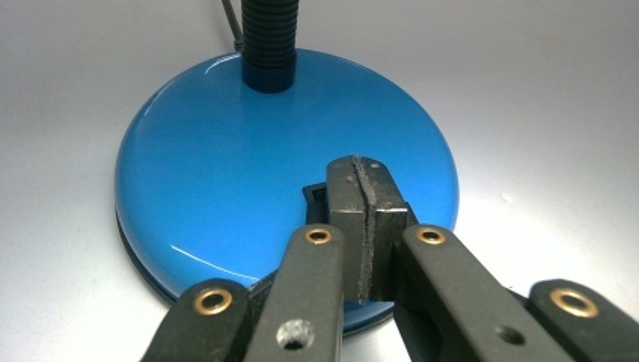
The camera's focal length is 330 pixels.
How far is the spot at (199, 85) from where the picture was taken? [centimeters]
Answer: Approx. 14.1 centimeters
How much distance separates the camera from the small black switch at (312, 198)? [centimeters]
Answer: Approx. 11.0 centimeters
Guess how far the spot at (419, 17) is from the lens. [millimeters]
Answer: Approx. 257 millimeters
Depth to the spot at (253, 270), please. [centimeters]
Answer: Approx. 9.8 centimeters
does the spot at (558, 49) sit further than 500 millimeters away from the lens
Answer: Nope
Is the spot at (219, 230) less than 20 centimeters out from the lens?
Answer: Yep
